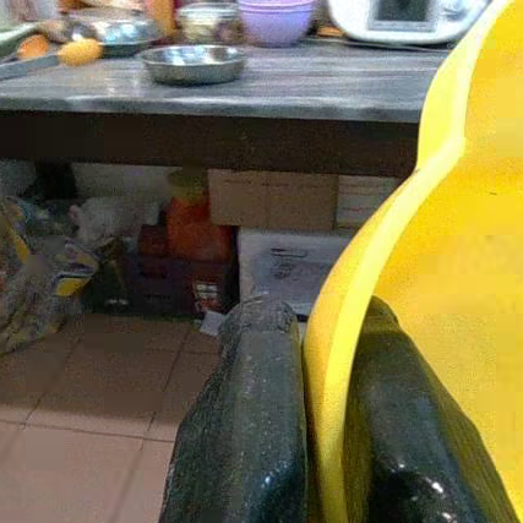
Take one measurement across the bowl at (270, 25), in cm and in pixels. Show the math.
Real size ≈ 11.8 cm
Endpoints: (246, 26), (310, 24)
Size in the image = √((310 - 246)² + (26 - 24)²) = 64 px
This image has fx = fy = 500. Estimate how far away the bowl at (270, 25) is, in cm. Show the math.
Depth = focal length × real size / size in the image = 500 × 11.8 / 64 = 92.2 cm
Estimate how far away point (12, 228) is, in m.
1.157
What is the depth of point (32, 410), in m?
1.112
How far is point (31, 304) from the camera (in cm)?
121.6
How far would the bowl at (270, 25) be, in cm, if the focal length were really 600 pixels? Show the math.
Depth = focal length × real size / size in the image = 600 × 11.8 / 64 = 110.6 cm
